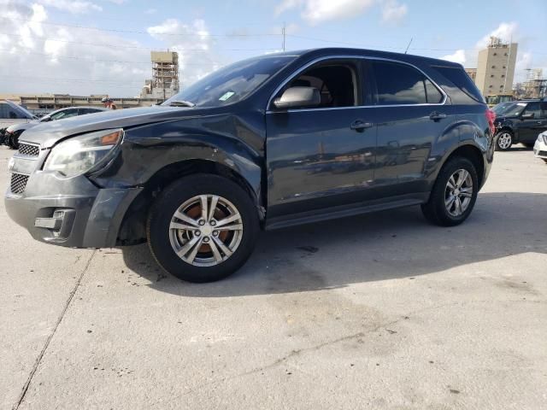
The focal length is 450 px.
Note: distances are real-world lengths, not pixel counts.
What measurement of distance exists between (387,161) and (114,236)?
2.64 meters

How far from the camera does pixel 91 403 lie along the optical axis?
7.08 feet

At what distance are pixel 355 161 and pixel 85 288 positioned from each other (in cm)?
255

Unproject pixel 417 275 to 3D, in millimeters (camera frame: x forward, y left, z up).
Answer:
(3805, -1223, -599)

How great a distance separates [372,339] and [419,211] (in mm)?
3697

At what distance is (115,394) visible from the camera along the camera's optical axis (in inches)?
87.8

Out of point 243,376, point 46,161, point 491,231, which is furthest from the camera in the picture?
point 491,231

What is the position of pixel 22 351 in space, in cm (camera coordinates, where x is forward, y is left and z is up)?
(260, 145, -85)

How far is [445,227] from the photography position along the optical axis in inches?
208

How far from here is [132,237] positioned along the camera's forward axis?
3393 millimetres

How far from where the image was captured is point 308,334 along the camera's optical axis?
281 cm

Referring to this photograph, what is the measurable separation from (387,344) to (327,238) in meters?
2.19

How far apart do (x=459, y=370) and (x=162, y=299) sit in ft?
6.68

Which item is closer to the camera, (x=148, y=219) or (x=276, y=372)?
(x=276, y=372)

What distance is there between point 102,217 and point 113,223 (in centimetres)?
8

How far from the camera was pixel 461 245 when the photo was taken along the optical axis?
463 cm

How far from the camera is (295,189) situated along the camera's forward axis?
3861mm

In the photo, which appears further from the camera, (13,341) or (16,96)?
(16,96)

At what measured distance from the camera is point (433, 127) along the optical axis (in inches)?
187

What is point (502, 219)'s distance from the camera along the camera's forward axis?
5.75 metres

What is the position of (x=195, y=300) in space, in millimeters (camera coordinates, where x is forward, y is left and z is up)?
(3303, 576, -702)

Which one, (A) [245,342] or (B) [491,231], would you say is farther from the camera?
(B) [491,231]

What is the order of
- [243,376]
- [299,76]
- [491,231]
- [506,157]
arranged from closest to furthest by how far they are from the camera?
[243,376] → [299,76] → [491,231] → [506,157]
